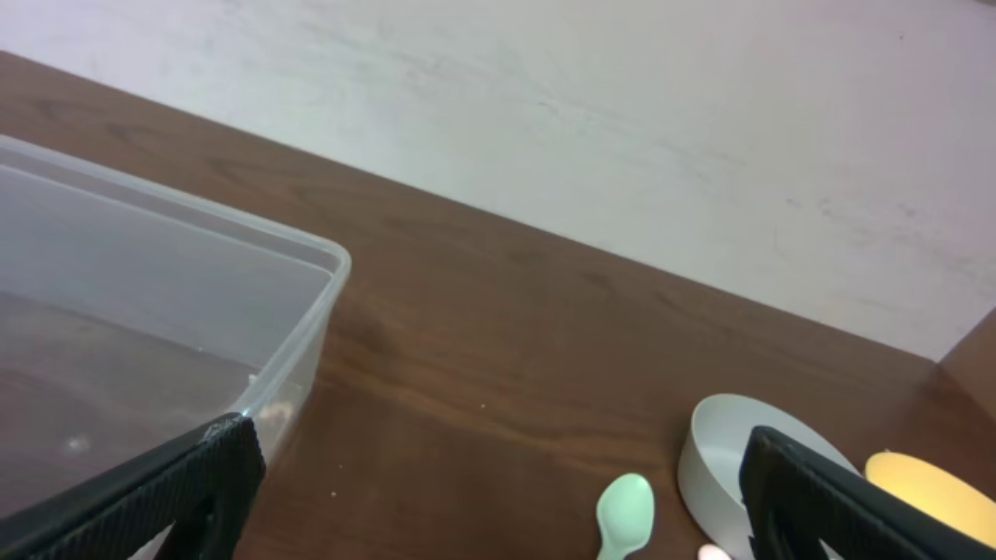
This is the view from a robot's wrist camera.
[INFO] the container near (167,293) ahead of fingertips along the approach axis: 18.9 centimetres
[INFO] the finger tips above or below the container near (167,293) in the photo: below
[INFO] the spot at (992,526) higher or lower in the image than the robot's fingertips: lower
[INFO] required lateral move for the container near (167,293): left
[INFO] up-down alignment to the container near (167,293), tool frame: 5.8 centimetres down
